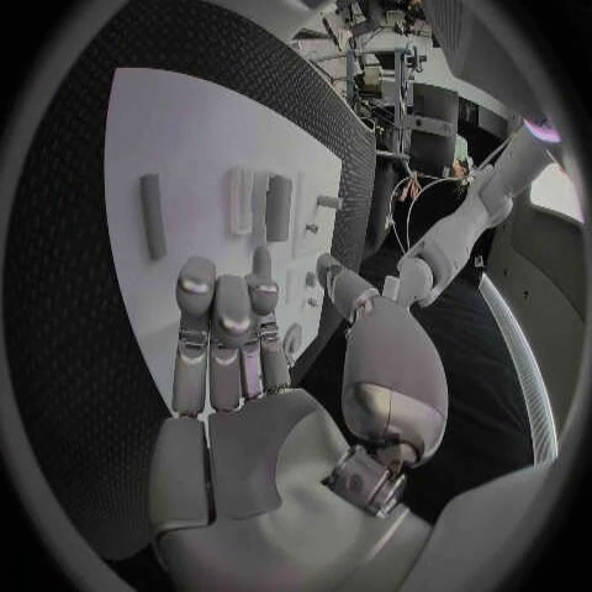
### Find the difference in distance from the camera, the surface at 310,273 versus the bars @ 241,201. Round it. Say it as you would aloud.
fifteen centimetres

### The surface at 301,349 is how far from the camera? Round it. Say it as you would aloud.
forty-two centimetres

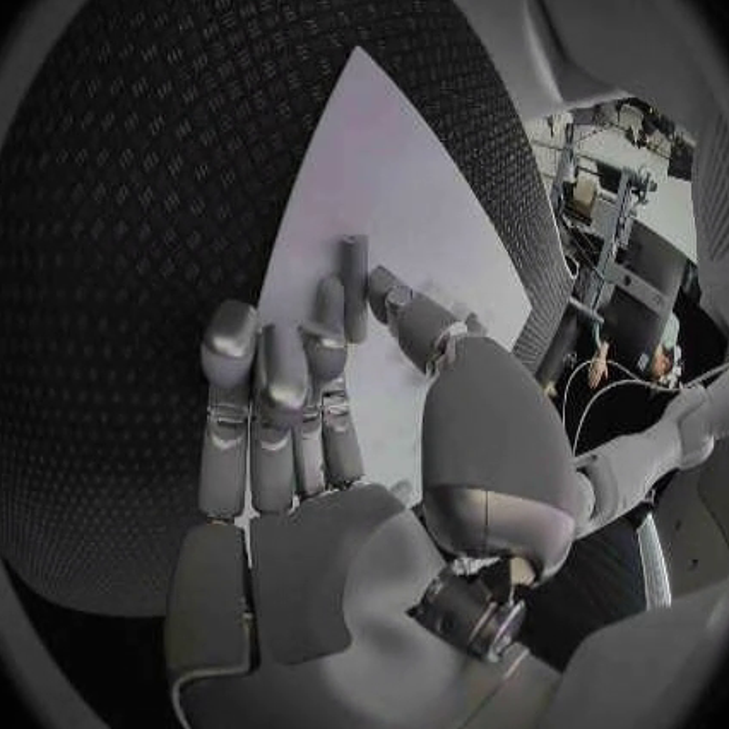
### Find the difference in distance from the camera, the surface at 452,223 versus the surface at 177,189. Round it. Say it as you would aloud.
eight centimetres

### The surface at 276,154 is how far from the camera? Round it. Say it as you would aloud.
eight centimetres

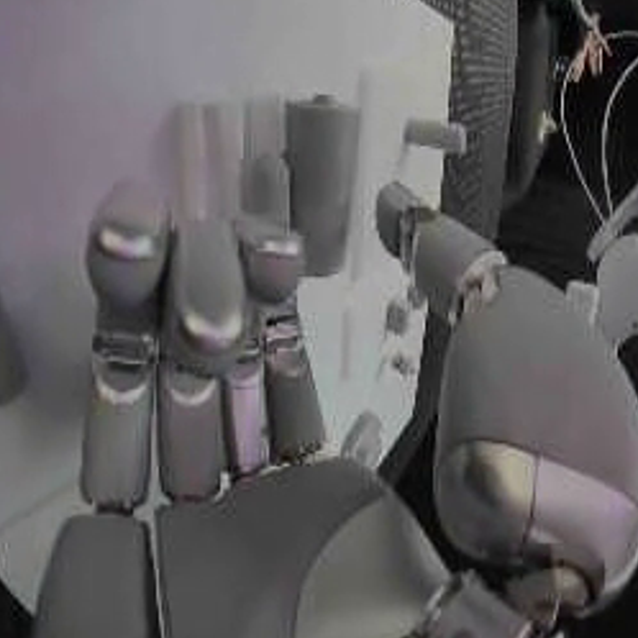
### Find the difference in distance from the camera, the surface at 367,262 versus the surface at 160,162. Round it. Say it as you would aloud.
thirteen centimetres

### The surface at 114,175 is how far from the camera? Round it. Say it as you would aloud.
ten centimetres

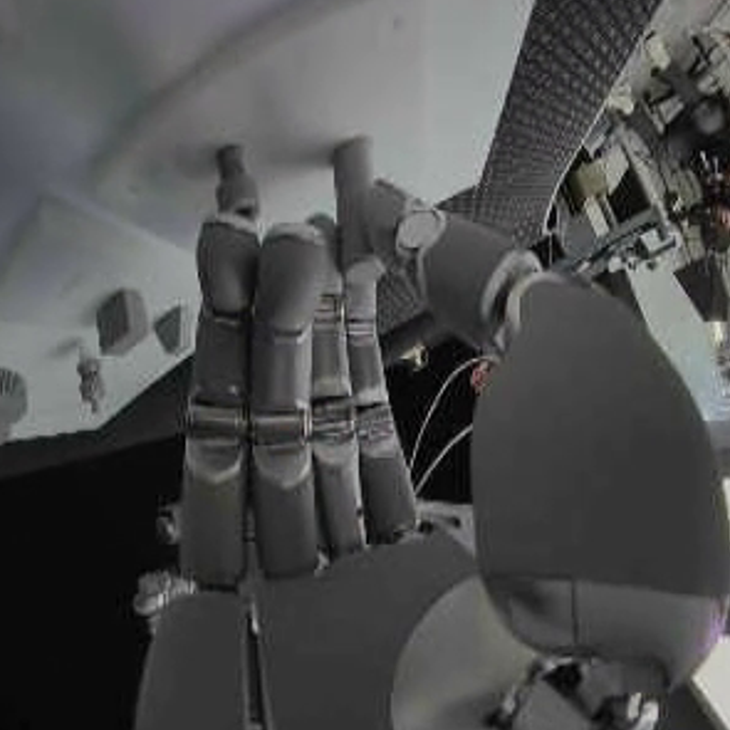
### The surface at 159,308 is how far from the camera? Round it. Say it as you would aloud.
sixteen centimetres

